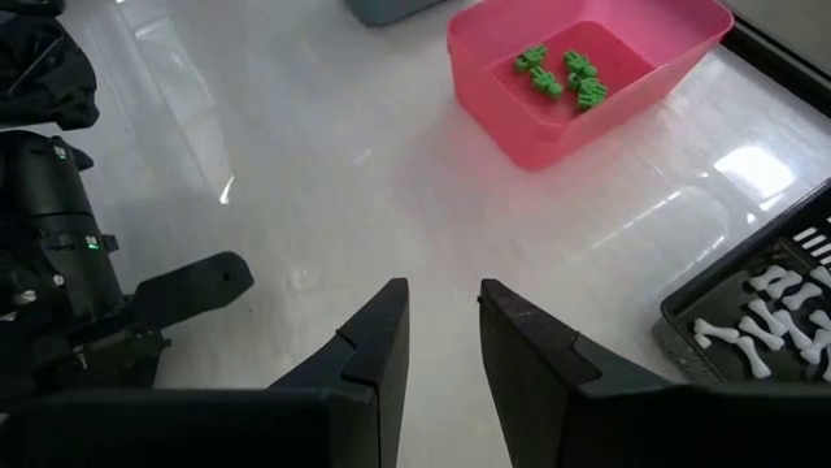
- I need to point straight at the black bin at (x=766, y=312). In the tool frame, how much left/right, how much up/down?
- right 21.9 cm, down 8.7 cm
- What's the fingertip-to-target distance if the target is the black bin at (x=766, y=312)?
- 27.5 cm
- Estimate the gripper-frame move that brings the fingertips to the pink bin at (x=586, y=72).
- right 13.5 cm, up 5.9 cm, forward 28.8 cm
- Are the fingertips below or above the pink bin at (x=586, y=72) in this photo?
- below
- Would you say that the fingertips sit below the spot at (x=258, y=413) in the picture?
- no
